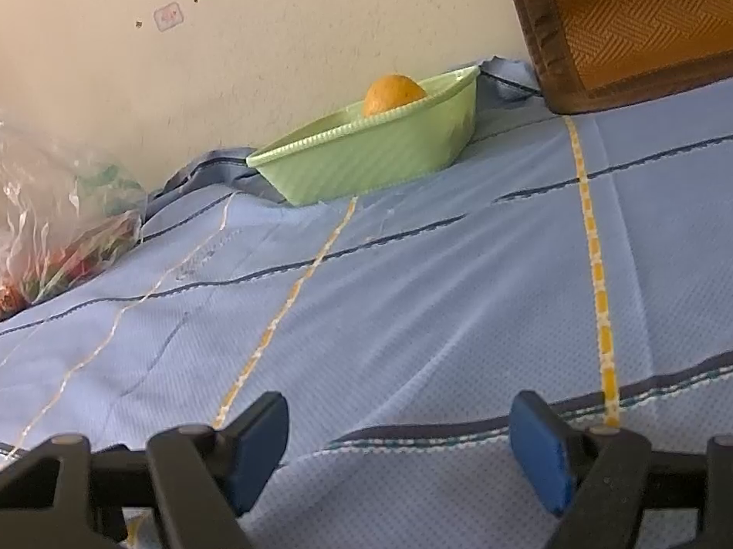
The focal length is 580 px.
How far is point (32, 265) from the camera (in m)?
0.531
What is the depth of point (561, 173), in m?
0.306
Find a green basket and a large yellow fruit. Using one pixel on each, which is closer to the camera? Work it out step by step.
Green basket: pixel (348, 153), depth ≈ 38.8 cm
Large yellow fruit: pixel (391, 91), depth ≈ 45.9 cm
Depths: 38.8 < 45.9
Closer: green basket
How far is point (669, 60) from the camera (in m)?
0.413
